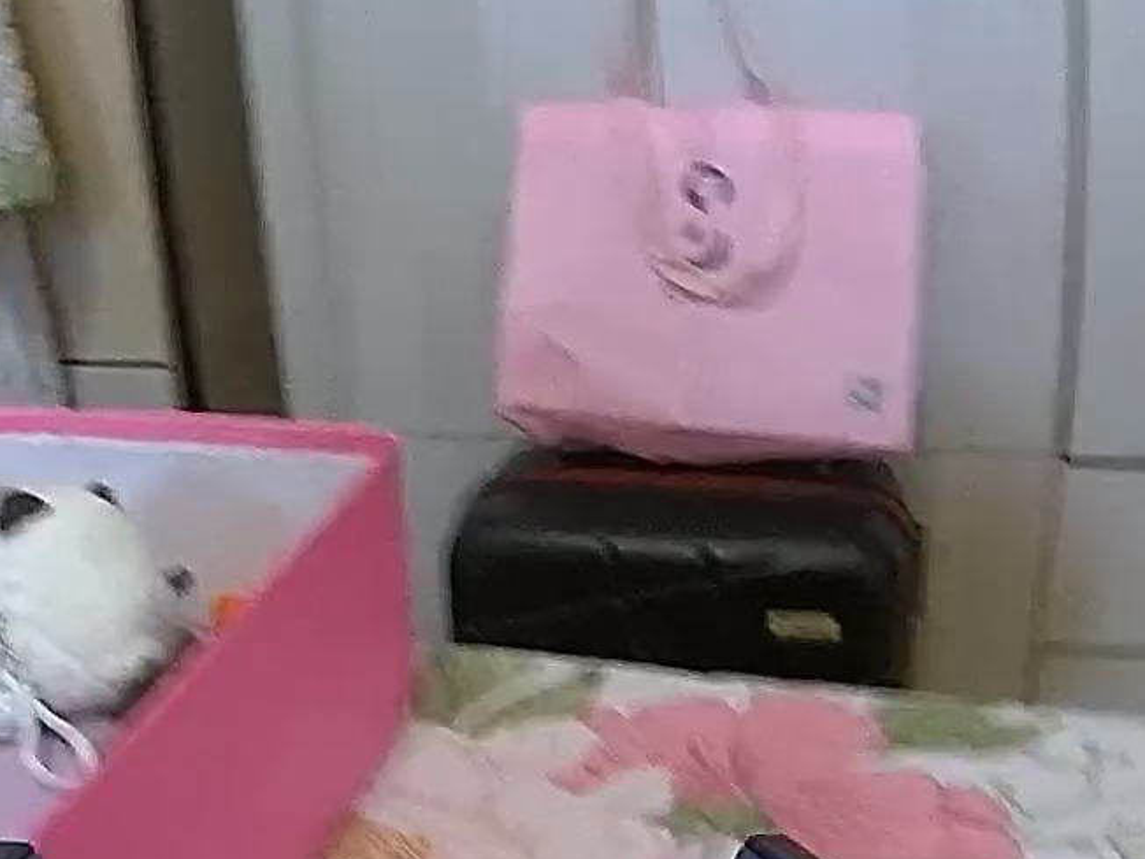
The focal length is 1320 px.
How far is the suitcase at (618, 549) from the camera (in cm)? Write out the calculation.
Physical span ≈ 34.7 cm
Opposite edges: (455, 535), (918, 577)
Apparent span = √((918 - 455)² + (577 - 535)²) = 465 px
Distance = focal length × physical span / apparent span = 1320 × 34.7 / 465 = 98.5 cm
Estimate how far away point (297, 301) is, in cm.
116.8
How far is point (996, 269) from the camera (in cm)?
97.6
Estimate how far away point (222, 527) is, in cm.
50.7
